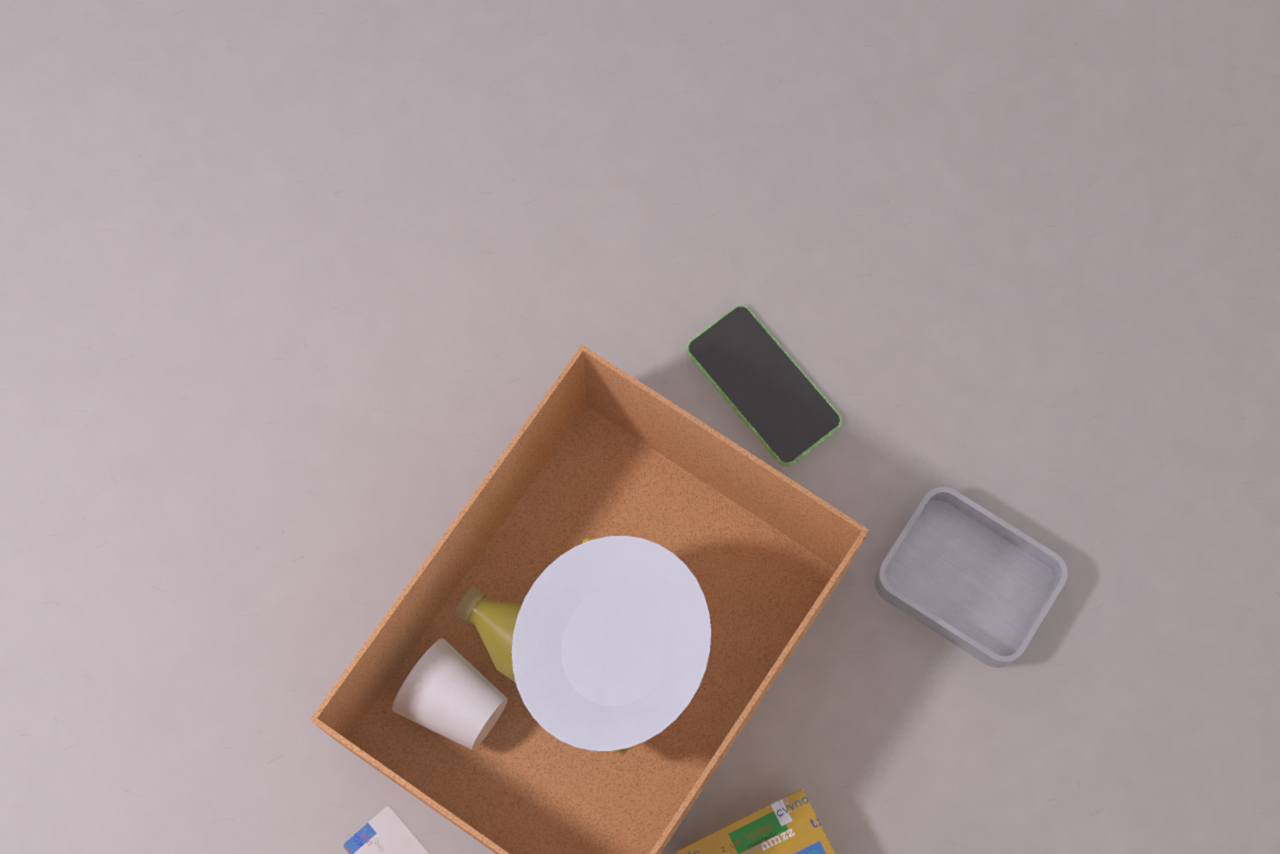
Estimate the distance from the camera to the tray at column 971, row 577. 1.75 meters.
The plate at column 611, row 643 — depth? 1.61 meters.
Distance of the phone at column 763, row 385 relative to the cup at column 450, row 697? 0.43 meters.
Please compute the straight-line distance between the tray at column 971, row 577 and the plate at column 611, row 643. 0.37 meters.
